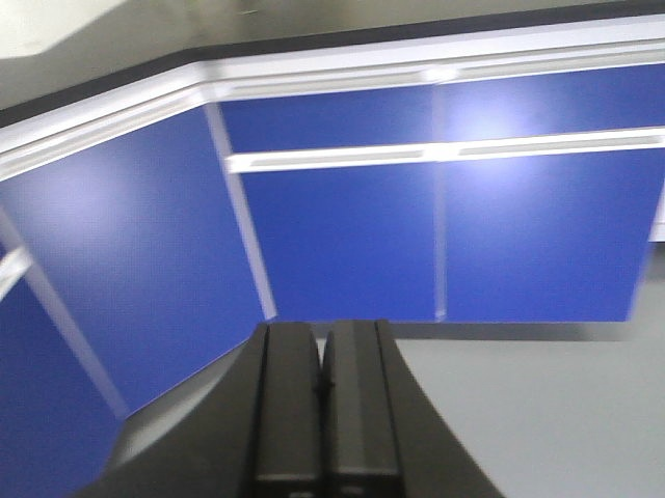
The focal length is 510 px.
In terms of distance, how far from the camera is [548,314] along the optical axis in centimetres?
106.9

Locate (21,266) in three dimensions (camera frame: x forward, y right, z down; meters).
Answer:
(0.791, -0.460, 0.058)

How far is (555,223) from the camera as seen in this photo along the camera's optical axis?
0.94 metres

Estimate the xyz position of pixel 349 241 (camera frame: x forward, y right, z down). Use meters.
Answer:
(1.007, 0.055, 0.026)

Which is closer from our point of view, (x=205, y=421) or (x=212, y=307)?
(x=205, y=421)

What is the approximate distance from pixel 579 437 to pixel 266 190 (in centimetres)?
76.5

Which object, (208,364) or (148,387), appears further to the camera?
(208,364)

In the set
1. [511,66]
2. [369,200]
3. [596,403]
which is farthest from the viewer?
[596,403]

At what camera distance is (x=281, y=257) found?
105.2 centimetres

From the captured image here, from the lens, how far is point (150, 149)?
2.793 feet

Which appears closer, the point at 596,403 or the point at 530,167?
the point at 530,167

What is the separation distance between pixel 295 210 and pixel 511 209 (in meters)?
0.40

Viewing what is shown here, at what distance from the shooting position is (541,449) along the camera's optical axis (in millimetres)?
989

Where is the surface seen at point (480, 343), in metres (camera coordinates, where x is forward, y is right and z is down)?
(1.193, 0.367, 0.269)

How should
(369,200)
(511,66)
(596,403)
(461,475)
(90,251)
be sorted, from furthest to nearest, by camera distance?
1. (596,403)
2. (369,200)
3. (90,251)
4. (511,66)
5. (461,475)

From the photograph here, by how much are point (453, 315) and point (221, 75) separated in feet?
2.23

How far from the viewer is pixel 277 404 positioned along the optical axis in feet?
0.28

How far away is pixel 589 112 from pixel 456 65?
224mm

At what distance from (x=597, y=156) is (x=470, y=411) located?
56.8 centimetres

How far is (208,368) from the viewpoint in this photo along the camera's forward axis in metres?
1.17

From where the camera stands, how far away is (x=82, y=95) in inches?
29.59

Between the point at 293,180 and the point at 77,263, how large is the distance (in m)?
0.39

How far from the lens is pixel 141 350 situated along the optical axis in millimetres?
1017
